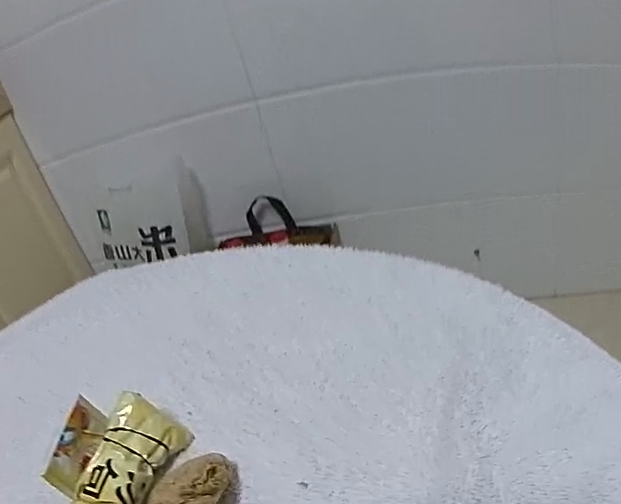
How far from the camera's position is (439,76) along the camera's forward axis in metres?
0.954

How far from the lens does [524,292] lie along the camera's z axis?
3.989ft

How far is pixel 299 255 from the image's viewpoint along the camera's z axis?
13.38 inches

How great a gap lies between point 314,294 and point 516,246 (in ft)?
3.135

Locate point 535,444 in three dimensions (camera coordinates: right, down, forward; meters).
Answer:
(0.091, 0.075, 0.196)

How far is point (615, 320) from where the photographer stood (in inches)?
43.68

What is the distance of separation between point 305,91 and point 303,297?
0.765m

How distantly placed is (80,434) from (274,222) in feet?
3.067

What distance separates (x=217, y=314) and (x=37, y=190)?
38.49 inches

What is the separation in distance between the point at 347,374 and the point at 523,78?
873 millimetres

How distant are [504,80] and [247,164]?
20.66 inches

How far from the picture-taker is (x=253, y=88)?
1000 mm

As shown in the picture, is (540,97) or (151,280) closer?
(151,280)

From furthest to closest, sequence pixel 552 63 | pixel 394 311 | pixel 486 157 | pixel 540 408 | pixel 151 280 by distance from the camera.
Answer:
pixel 486 157 → pixel 552 63 → pixel 151 280 → pixel 394 311 → pixel 540 408

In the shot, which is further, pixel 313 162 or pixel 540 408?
pixel 313 162

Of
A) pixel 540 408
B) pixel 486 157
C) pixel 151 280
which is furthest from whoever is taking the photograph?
pixel 486 157

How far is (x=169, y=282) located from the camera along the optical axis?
34.9 cm

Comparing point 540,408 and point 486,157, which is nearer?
point 540,408

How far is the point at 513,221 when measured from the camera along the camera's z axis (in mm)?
1114

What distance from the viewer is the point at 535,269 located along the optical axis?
1176mm

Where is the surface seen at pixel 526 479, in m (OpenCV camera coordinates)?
(0.084, 0.085, 0.184)

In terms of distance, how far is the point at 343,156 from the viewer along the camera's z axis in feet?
3.507

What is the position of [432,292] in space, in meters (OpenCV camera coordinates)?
(0.065, 0.021, 0.286)
